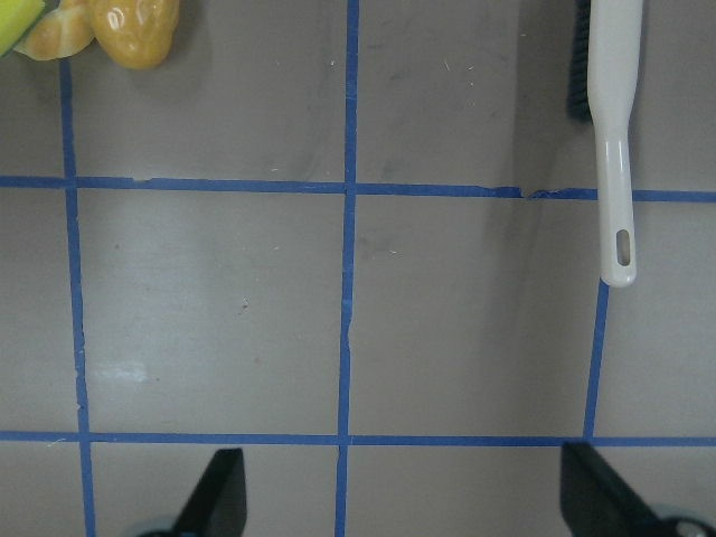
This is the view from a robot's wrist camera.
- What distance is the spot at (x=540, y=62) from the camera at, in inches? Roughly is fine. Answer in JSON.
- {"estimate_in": 18}
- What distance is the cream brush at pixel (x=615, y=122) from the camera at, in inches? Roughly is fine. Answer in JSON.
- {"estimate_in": 16}
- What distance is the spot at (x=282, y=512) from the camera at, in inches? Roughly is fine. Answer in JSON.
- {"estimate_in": 20}
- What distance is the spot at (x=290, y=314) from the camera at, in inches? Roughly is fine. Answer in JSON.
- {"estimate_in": 19}
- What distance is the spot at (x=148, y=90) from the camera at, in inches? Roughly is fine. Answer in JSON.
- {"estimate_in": 17}
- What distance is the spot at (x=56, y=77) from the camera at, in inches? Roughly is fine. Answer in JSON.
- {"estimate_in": 17}
